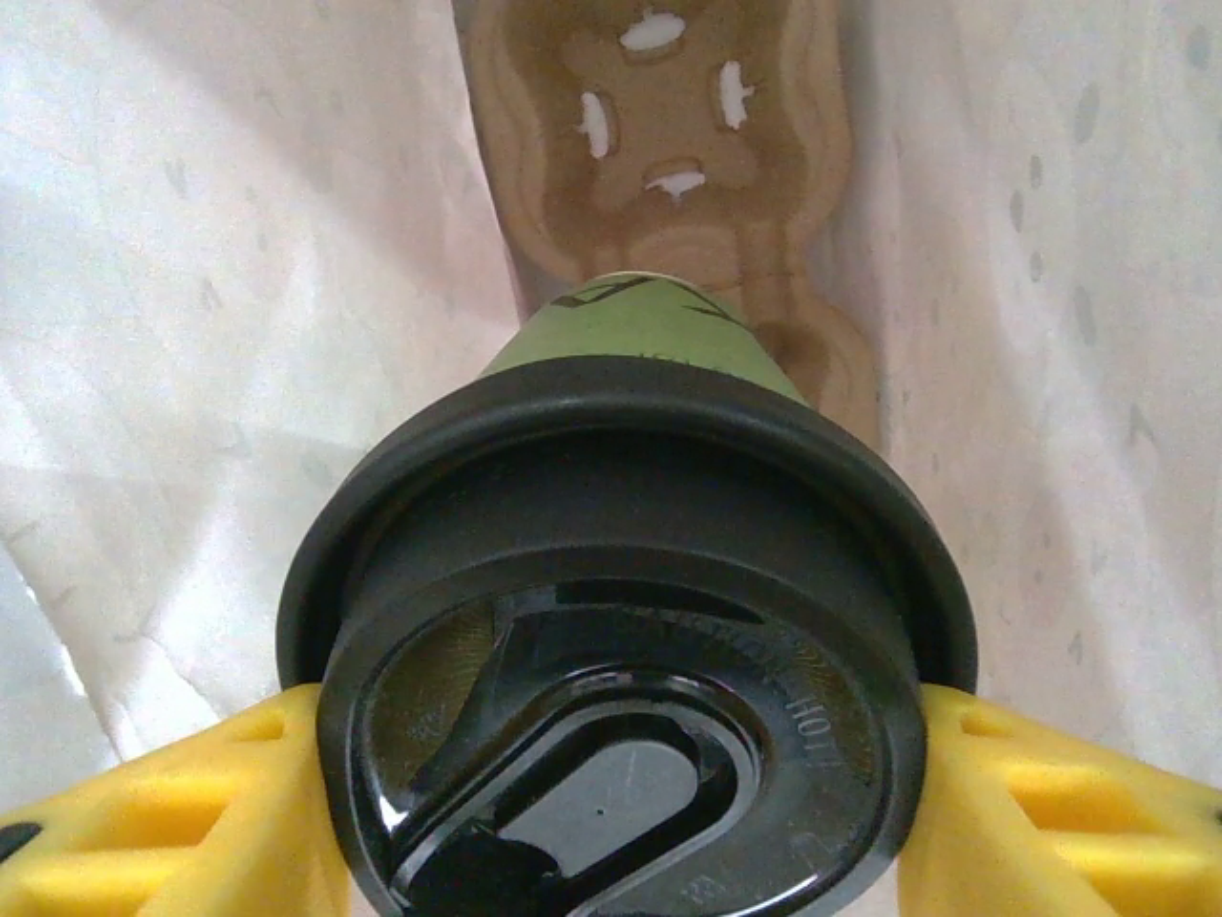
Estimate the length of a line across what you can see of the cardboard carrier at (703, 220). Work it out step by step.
Physical span ≈ 10.0 cm
Edge pixels: (507, 240), (834, 207)
Apparent span = √((834 - 507)² + (240 - 207)²) = 329 px
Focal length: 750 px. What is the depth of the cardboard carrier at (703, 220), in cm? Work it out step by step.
Depth = focal length × physical span / apparent span = 750 × 10.0 / 329 = 22.8 cm
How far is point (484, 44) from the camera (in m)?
0.213
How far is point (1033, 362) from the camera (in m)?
0.142
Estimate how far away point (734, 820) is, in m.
0.083
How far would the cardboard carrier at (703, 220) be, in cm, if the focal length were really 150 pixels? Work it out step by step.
Depth = focal length × physical span / apparent span = 150 × 10.0 / 329 = 4.6 cm
